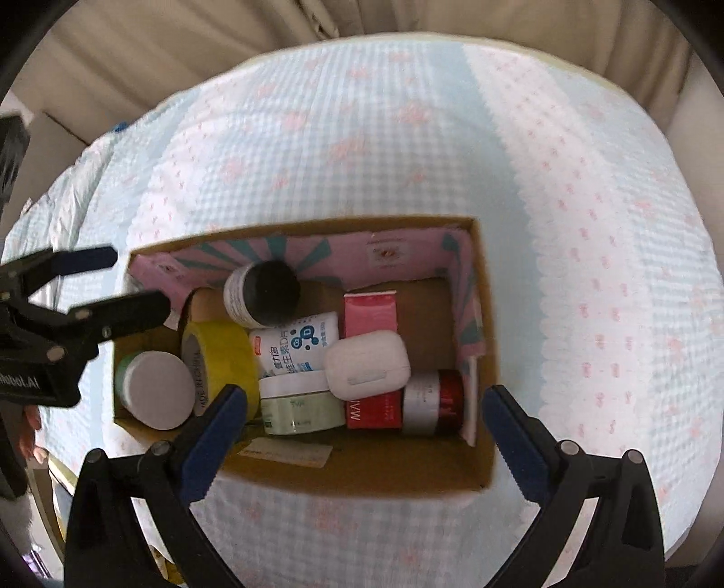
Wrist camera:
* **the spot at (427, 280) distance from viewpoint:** 0.22 m.
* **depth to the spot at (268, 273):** 0.19 m.
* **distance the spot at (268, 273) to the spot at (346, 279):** 0.06 m.
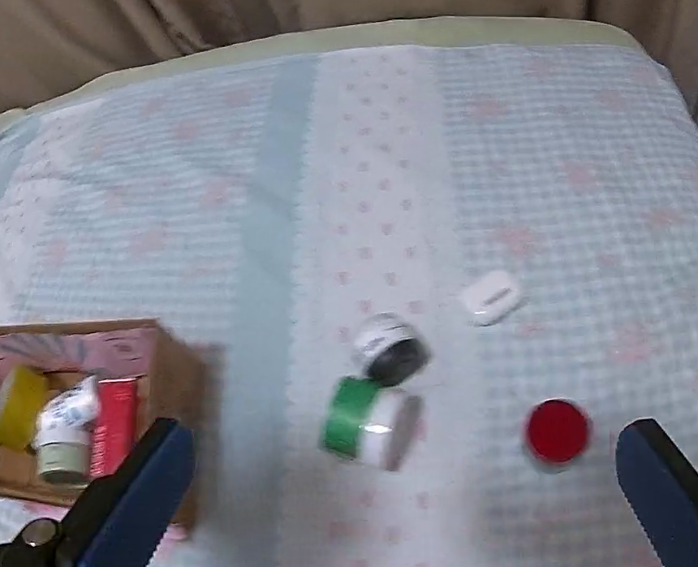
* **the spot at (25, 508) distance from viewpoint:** 0.39 m.
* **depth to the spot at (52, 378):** 0.45 m.
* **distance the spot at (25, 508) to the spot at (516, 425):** 0.48 m.
